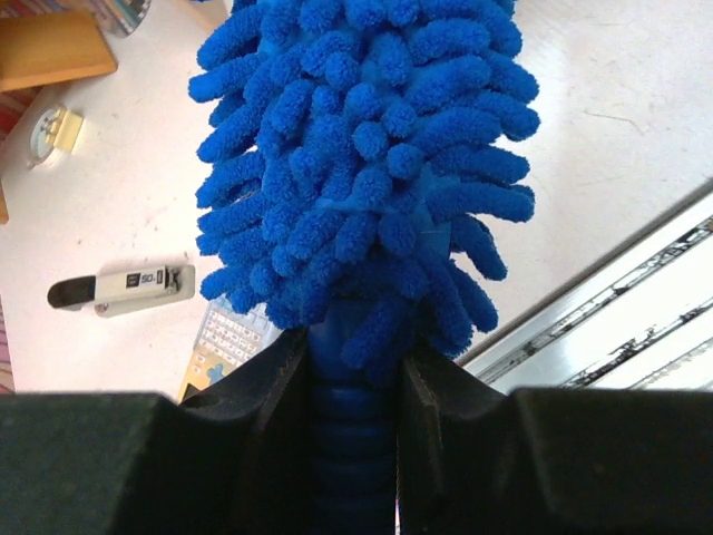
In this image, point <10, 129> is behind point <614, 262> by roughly 45.0 cm.
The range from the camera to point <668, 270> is 24.0 cm.
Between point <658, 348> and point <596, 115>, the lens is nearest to point <658, 348>.
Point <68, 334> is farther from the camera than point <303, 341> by 39.7 cm.
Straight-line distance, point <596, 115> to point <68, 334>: 57.5 cm.
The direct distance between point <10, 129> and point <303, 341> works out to 84.0 cm.
